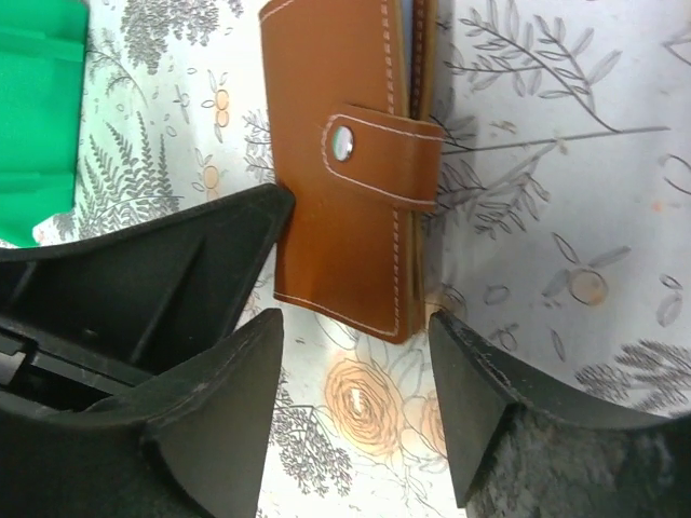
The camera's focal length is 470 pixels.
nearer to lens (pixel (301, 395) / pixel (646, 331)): Pixel (646, 331).
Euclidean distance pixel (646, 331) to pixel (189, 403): 106 mm.
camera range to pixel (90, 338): 150 mm.
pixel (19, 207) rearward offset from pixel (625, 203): 209 mm.
